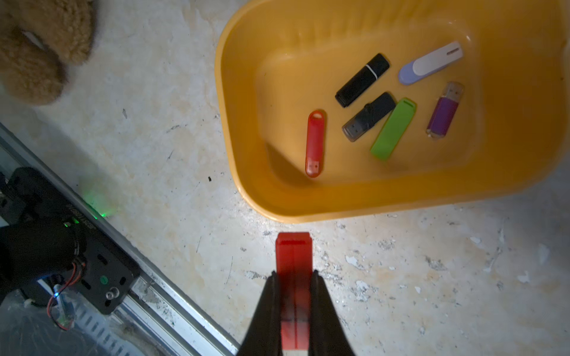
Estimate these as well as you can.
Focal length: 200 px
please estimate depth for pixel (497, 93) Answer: 6.9 in
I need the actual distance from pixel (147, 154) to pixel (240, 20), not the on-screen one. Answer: 7.1 in
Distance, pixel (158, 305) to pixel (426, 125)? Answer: 14.3 in
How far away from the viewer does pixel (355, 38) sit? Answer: 7.8 in
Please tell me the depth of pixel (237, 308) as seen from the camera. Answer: 9.4 in
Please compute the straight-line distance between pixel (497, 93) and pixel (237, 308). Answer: 13.1 in
